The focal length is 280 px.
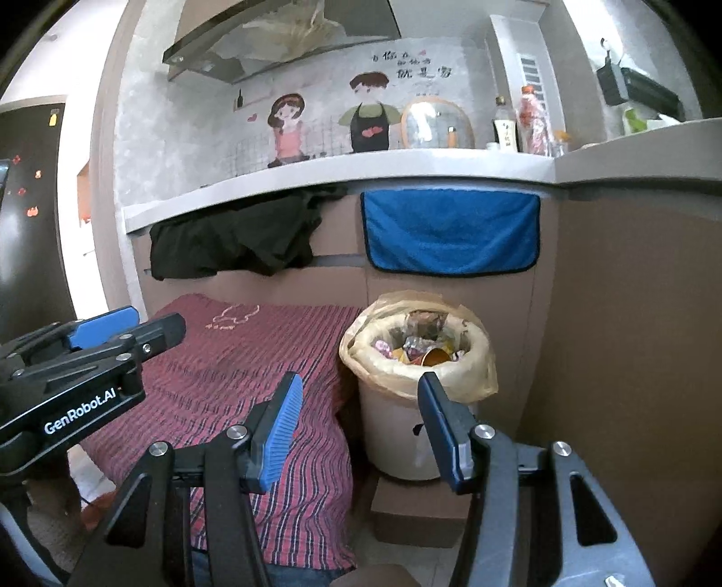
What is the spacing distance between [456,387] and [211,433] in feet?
1.098

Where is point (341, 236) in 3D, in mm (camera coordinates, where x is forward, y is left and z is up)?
(580, 36, 146)

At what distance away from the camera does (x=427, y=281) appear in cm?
56.1

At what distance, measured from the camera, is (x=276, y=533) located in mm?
198

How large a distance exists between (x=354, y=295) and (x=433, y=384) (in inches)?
20.47

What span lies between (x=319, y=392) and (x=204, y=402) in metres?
0.177

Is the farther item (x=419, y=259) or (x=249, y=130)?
(x=249, y=130)

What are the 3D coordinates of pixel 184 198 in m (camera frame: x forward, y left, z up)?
(0.633, 0.496, 0.302)

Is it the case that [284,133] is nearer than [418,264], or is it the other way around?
[418,264]

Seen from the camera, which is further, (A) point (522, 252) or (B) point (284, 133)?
(B) point (284, 133)

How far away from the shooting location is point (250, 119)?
1.068 meters

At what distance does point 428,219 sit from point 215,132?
133.9 centimetres

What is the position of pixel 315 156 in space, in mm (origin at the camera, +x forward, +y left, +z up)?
(1068, 189, 647)

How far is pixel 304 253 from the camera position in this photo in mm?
596

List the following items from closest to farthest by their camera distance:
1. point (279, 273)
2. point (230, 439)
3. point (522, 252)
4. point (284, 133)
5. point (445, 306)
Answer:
1. point (230, 439)
2. point (522, 252)
3. point (445, 306)
4. point (279, 273)
5. point (284, 133)

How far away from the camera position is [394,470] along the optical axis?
1.522ft

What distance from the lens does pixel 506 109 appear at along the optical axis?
23.63 inches

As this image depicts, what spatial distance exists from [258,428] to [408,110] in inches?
40.38

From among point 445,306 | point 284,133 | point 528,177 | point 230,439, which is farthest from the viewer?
point 284,133

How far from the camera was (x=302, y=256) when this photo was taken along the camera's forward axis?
601mm

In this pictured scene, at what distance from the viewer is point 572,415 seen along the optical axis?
34.8 cm

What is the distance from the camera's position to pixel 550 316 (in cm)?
49.4

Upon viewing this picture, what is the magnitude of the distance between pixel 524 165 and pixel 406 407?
1.569 ft
